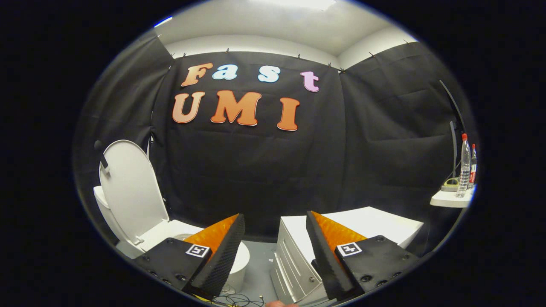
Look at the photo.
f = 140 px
> For this image, determine the depth of the point at (193,99). A rough figure will do. Tell me briefly.
Roughly 40 inches from the viewpoint.
> The point at (323,64) is how far from the camera? A rough figure will do. Tell me briefly.
Roughly 45 inches from the viewpoint.
> Can you tell if the point at (296,62) is closer to the camera than the point at (387,172)?
No
> The point at (387,172) to the point at (296,62), how far? A rough figure will do. Tell me briefly.
roughly 57 inches
> Quick one: depth of the point at (285,203)? A rough figure will do. Tell me briefly.
It's 46 inches away.
